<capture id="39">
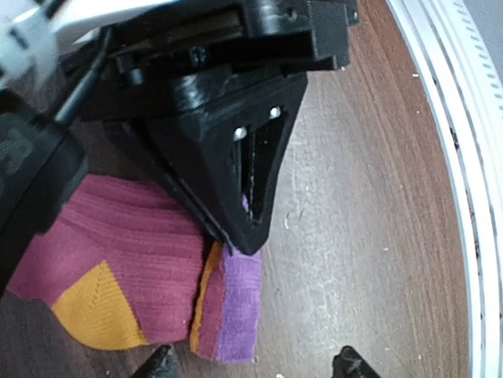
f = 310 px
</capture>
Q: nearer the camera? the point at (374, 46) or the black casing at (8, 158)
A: the black casing at (8, 158)
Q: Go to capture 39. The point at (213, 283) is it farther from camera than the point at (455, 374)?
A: no
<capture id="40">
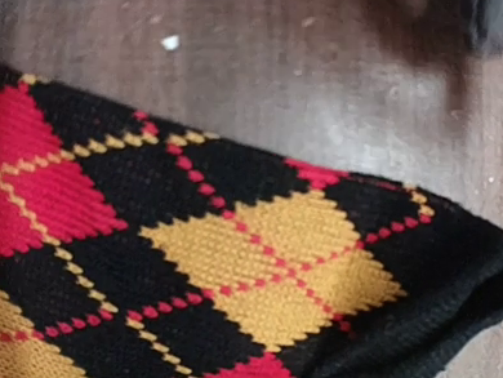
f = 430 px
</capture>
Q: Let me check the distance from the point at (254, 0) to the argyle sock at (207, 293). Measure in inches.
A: 2.6 in
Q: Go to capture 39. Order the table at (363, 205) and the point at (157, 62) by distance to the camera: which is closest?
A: the point at (157, 62)
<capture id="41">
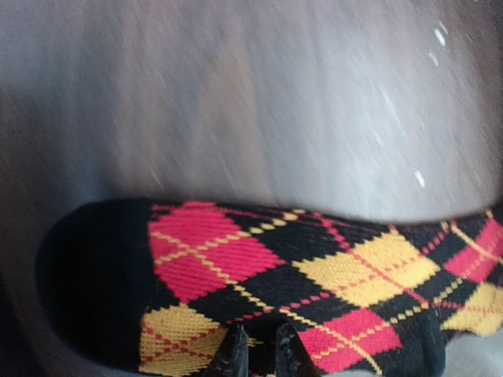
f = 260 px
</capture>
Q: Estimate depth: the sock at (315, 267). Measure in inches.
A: 3.4 in
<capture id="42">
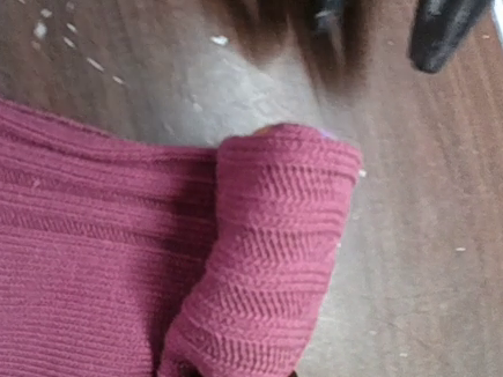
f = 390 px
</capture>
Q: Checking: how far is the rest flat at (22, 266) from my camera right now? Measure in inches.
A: 3.0 in
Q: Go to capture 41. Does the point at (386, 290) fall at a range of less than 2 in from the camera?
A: no
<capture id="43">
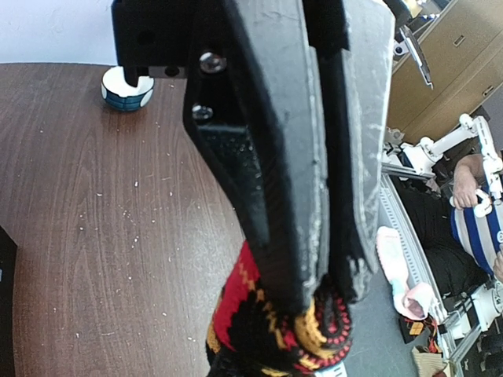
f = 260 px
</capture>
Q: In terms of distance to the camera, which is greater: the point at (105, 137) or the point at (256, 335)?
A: the point at (105, 137)
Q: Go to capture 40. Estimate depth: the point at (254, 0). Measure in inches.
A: 3.7 in
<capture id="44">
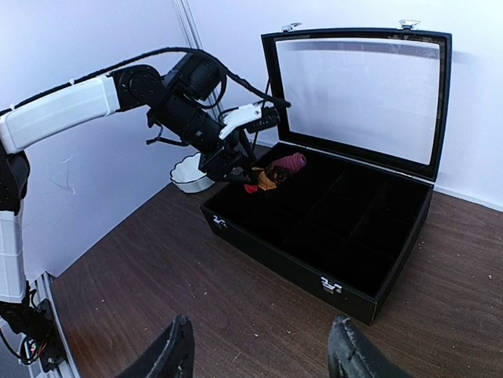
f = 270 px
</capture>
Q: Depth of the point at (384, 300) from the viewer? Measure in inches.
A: 12.5 in
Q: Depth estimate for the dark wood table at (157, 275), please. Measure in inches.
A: 18.9 in
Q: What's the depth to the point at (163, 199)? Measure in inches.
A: 26.9 in
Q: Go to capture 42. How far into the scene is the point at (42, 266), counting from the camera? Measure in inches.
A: 3.1 in
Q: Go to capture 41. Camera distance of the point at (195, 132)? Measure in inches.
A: 3.1 in
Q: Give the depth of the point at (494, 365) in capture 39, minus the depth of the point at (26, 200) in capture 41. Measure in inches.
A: 4.1 in
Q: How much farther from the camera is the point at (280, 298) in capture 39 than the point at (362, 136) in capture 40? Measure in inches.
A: 2.2 in
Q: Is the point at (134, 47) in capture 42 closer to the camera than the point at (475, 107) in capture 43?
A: yes
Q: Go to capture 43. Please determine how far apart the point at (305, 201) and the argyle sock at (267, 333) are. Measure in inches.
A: 1.4 in
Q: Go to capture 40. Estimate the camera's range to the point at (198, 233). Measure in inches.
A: 3.5 in
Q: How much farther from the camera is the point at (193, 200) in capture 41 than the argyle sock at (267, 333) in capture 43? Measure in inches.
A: 1.0 in
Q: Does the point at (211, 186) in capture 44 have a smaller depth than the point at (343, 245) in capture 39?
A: no
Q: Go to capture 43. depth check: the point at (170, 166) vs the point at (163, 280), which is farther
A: the point at (170, 166)
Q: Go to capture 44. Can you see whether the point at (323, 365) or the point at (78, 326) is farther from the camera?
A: the point at (78, 326)
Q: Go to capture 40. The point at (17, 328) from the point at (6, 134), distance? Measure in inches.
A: 1.6 in
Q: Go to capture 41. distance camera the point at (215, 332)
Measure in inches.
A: 3.3 in
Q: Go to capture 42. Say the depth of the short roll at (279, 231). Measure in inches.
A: 2.8 in
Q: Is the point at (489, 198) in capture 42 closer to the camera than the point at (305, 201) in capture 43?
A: no
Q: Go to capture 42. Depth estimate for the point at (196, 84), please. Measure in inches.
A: 4.0 in
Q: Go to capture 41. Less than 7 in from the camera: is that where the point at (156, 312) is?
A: yes
